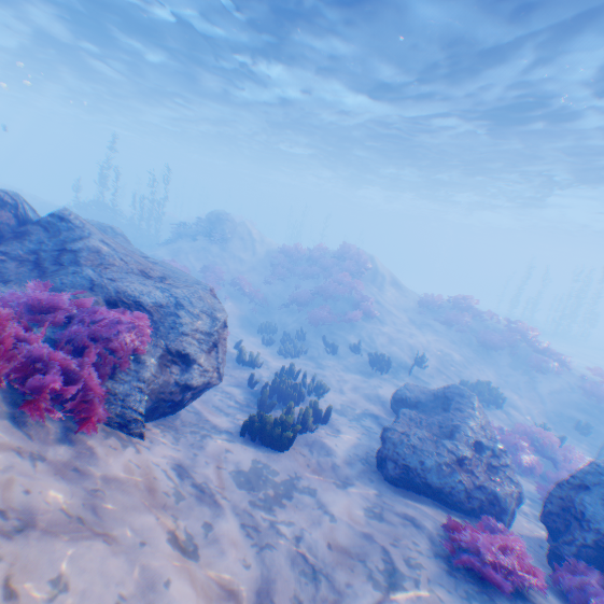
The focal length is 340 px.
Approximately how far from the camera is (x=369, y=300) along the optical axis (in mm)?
19646

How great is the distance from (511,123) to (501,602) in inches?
821

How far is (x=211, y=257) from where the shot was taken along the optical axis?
22.7m

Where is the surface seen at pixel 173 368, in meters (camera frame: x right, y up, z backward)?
(-2.36, -1.22, -6.28)

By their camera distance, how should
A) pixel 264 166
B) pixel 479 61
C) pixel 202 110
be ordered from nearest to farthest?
pixel 479 61 → pixel 202 110 → pixel 264 166

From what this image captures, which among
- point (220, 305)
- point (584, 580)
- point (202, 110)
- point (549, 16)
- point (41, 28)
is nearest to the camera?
point (584, 580)

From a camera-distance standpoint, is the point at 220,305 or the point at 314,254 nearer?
the point at 220,305

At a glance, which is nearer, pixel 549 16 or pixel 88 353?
pixel 88 353

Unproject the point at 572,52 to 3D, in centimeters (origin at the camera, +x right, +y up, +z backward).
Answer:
(910, 845, -1178)

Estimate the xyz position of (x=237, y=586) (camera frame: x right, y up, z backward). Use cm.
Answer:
(-69, -298, -366)

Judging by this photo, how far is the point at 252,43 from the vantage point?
15995 mm

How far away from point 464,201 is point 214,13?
3747 cm

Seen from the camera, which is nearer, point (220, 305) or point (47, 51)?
point (220, 305)

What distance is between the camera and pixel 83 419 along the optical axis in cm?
436

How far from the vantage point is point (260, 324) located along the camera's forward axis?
59.4 feet

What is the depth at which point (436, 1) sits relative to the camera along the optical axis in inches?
425

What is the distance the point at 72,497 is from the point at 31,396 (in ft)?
5.21

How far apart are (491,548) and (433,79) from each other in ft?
57.3

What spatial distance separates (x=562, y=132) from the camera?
1801 cm

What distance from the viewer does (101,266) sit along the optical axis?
23.4 feet

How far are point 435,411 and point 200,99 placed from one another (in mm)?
27979

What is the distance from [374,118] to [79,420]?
23.5m

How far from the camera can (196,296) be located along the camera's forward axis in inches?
297
